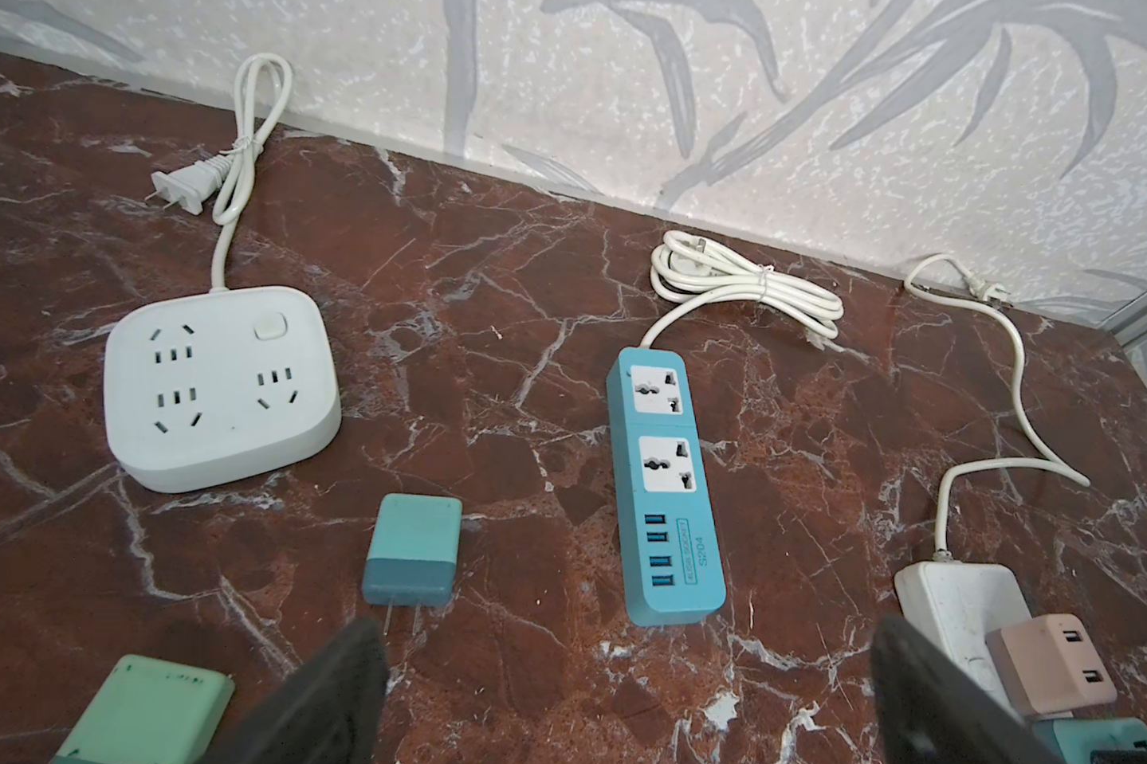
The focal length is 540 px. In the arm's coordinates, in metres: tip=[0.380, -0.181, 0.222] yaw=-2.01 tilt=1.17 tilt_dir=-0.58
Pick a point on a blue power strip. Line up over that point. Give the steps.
Blue power strip: at (665, 480)
Going straight down, the gripper lands at: (480, 752)
Gap right in the picture ≈ 0.085 m
Gap up in the picture ≈ 0.124 m
Picture right, in the arm's axes = (cos(yaw), sin(yaw)) = (cos(-2.01), sin(-2.01)) = (-0.425, -0.905)
Picture up, in the arm's axes = (-sin(yaw), cos(yaw)) = (0.905, -0.425)
Move = gap right × picture right + gap up × picture up = 0.085 × (-0.425, -0.905) + 0.124 × (0.905, -0.425) = (0.076, -0.130) m
Target = tip + move = (0.380, -0.181) + (0.076, -0.130) = (0.456, -0.311) m
Distance to move = √(0.076² + (-0.130)²) = 0.151 m
Lined up to begin with (within 0.02 m)? 0.151 ≥ 0.02, so no
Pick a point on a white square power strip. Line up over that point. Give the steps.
White square power strip: at (221, 385)
Going straight down, the gripper lands at: (480, 752)
Gap right in the picture ≈ -0.158 m
Gap up in the picture ≈ 0.141 m
Picture right, in the arm's axes = (cos(yaw), sin(yaw)) = (cos(-2.01), sin(-2.01)) = (-0.425, -0.905)
Picture up, in the arm's axes = (-sin(yaw), cos(yaw)) = (0.905, -0.425)
Move = gap right × picture right + gap up × picture up = -0.158 × (-0.425, -0.905) + 0.141 × (0.905, -0.425) = (0.195, 0.083) m
Target = tip + move = (0.380, -0.181) + (0.195, 0.083) = (0.575, -0.098) m
Distance to move = √(0.195² + 0.083²) = 0.212 m
Lined up to begin with (within 0.02 m)? 0.212 ≥ 0.02, so no
